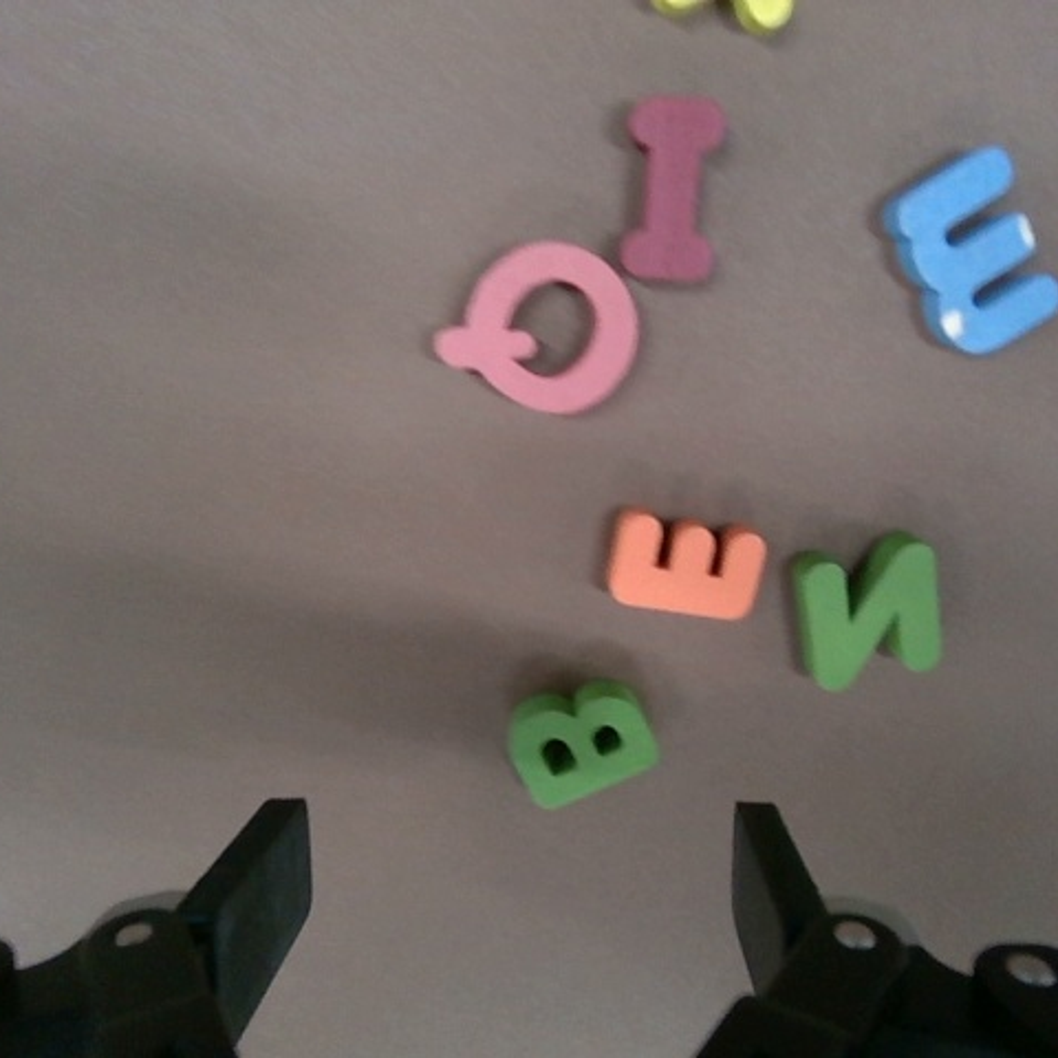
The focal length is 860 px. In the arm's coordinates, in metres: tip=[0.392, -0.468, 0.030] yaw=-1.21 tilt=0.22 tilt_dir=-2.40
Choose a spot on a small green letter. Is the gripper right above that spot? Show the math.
Small green letter: pixel (578, 748)
Going straight down, the gripper lands at: (515, 768)
Offset right in the picture: about 0.014 m
Offset up in the picture: about 0.005 m
Picture right, in the arm's axes = (cos(yaw), sin(yaw)) = (cos(-1.21), sin(-1.21)) = (0.353, -0.936)
Picture up, in the arm's axes = (-sin(yaw), cos(yaw)) = (0.936, 0.353)
Move = offset right * picture right + offset up * picture up = 0.014 * (0.353, -0.936) + 0.005 * (0.936, 0.353) = (0.010, -0.011) m
Target = tip + move = (0.392, -0.468) + (0.010, -0.011) = (0.402, -0.479) m
Distance to move = sqrt(0.010^2 + (-0.011)^2) = 0.015 m
Lined up (within 0.02 m)? 0.015 < 0.02, so yes
